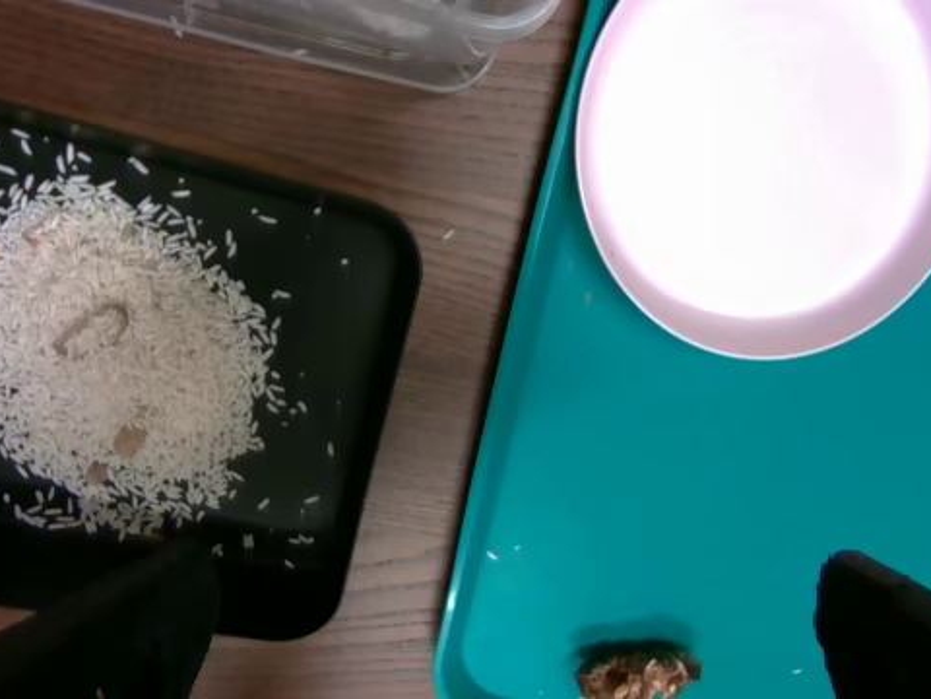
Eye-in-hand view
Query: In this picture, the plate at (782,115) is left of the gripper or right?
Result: I'm going with right.
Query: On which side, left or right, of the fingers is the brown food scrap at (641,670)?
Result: That's right.
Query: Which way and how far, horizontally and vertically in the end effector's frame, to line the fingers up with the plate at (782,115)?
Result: Go 11.8 cm right and 4.3 cm up.
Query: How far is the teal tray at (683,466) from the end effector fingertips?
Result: Roughly 23.9 cm.
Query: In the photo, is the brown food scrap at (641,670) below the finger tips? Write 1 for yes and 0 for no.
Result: 1.
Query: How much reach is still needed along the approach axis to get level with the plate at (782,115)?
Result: About 22.8 cm along the axis.
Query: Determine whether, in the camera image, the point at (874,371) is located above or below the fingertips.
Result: In the camera image, the point at (874,371) is above the fingertips.
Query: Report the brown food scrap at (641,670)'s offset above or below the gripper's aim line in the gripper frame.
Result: It's 21.7 cm down in the gripper's frame.
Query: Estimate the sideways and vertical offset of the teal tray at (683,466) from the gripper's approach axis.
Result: It's 8.3 cm right and 12.0 cm down.
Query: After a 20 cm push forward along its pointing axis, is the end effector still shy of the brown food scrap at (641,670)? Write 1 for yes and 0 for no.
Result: 0
